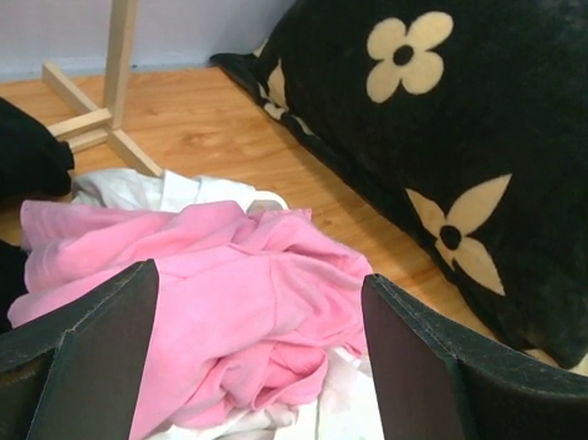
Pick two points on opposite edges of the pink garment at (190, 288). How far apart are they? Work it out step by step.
True size ~ 14.9 cm
Edges: (190, 206), (190, 426)
Size in pixels = 426 - 206 = 220 px
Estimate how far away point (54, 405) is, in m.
0.077
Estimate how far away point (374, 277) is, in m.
0.137
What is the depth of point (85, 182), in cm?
40.5
